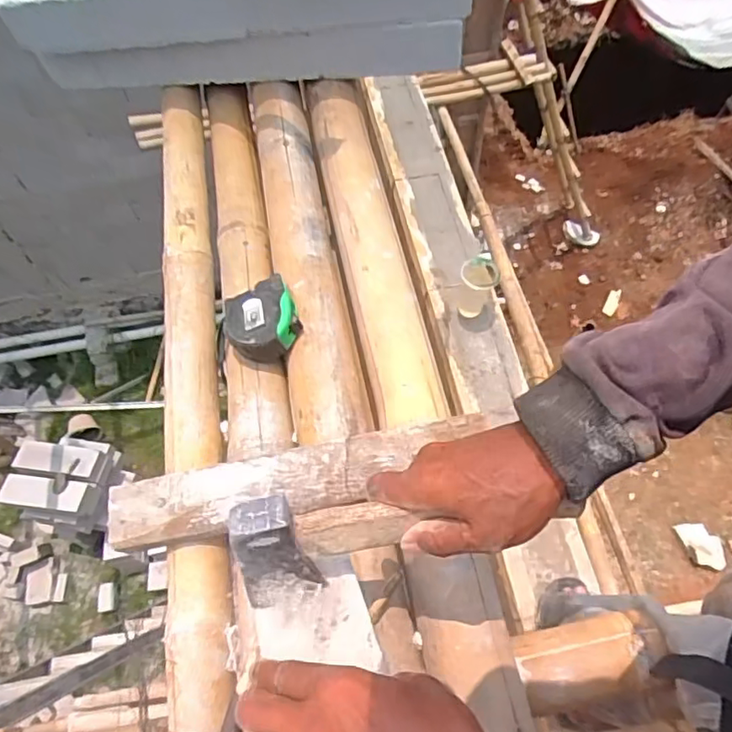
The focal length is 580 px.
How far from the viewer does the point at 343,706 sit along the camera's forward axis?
288 millimetres

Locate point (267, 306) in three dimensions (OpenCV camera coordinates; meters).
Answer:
(-0.103, -0.062, 0.603)

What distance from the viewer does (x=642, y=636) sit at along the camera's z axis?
0.523 m

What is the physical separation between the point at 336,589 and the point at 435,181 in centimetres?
147.6

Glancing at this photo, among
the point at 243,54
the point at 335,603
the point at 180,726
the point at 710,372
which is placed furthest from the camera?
the point at 243,54

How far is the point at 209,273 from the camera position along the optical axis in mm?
708

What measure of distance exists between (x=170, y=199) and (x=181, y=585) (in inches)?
18.46

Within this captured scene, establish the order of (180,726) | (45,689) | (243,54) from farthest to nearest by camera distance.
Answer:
(45,689) → (243,54) → (180,726)

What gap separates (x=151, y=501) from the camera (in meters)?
0.512

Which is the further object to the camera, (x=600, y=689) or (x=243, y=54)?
(x=243, y=54)

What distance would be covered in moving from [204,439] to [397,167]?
1311 mm

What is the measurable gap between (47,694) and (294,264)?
7.300 feet

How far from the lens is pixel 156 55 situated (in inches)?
30.93

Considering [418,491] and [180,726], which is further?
[180,726]

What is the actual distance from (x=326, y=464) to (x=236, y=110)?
23.68 inches

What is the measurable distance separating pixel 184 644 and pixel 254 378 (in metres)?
0.258

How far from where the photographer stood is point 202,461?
1.915ft

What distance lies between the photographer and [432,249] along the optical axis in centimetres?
156.3

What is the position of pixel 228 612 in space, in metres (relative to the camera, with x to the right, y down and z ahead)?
(-0.121, 0.217, 0.510)

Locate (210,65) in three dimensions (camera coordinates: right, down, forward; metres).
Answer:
(-0.215, -0.416, 0.799)

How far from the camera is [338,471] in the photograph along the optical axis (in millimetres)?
509

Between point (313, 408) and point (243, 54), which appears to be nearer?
point (313, 408)

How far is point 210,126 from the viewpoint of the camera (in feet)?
2.664
